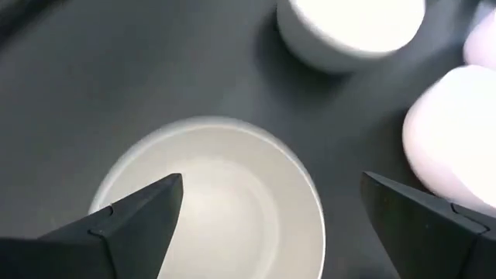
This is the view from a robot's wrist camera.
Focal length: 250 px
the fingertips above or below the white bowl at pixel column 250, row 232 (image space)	above
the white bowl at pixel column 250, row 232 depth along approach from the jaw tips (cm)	9.6
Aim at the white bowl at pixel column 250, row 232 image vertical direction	down
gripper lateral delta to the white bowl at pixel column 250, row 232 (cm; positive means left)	1.0
